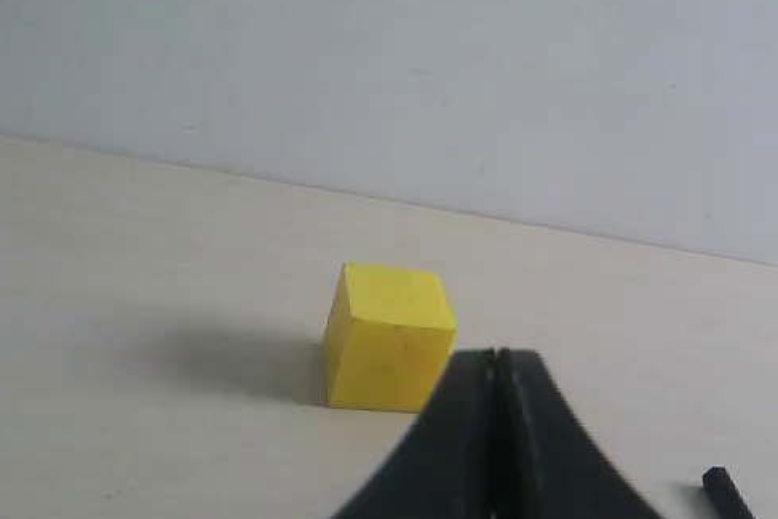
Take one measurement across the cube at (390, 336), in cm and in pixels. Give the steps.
Real span ~ 8.3 cm
Opposite edges: (385, 409), (395, 269)
Span in pixels = sqrt((395 - 385)**2 + (409 - 269)**2) = 140 px
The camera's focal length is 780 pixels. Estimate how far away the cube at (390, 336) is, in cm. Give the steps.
Depth = focal length * real span / span in pixels = 780 * 8.3 / 140 = 46.2 cm
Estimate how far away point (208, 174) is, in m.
0.666
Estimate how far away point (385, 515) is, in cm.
7.3
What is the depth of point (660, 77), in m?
0.709
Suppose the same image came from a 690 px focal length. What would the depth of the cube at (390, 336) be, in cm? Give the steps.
Depth = focal length * real span / span in pixels = 690 * 8.3 / 140 = 40.9 cm
